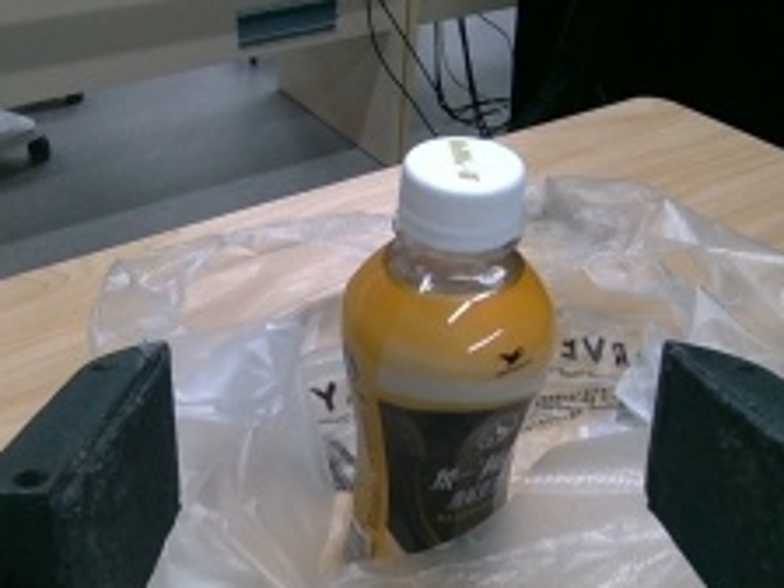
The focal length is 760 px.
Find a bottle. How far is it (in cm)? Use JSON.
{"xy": [449, 351], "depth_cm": 18.7}
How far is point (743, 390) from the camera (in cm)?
8.6
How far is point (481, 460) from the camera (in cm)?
21.5
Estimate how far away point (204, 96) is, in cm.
211.8
